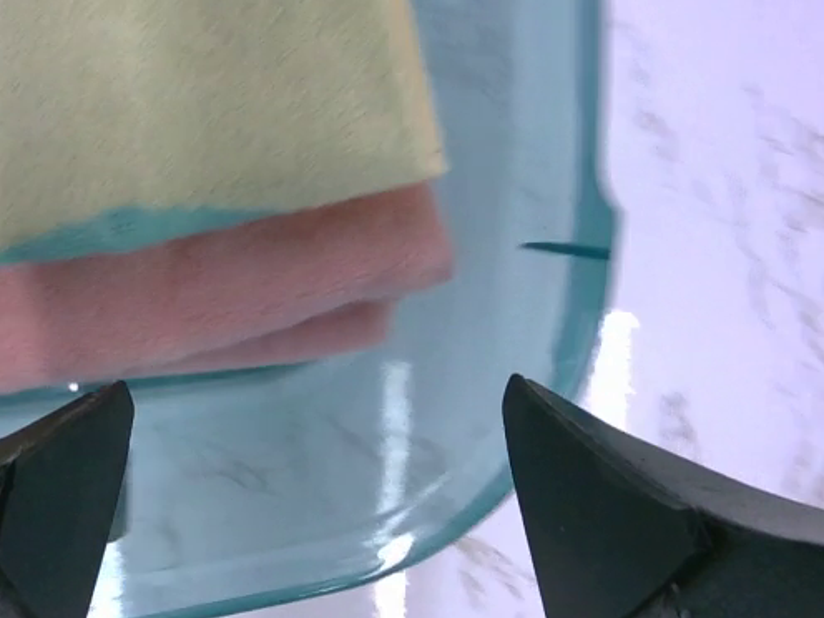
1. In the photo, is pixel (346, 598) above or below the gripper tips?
Below.
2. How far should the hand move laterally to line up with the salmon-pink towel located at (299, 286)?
0.004 meters to the left.
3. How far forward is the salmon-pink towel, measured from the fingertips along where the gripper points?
0.027 meters.
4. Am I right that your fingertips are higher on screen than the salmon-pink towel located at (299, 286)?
No.
